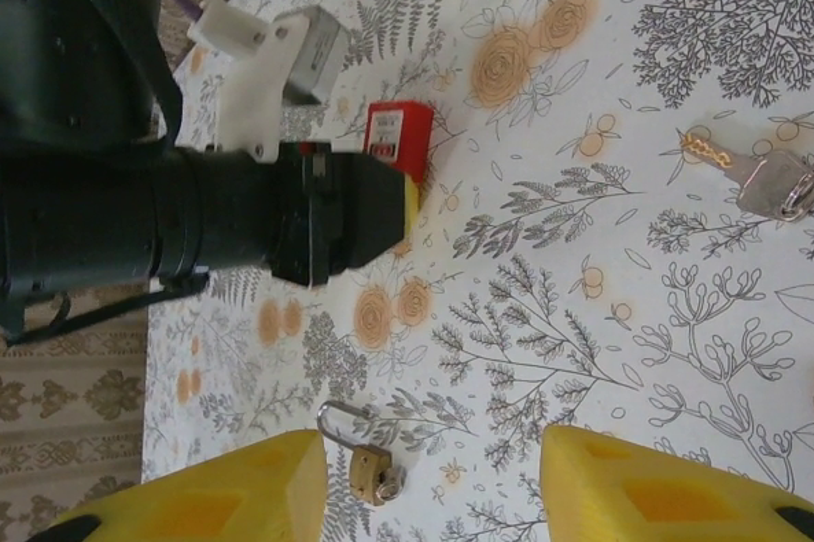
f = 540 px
Which do the jaws come closer to, the small brass padlock at pixel 375,480 or the key at pixel 781,187?

the key

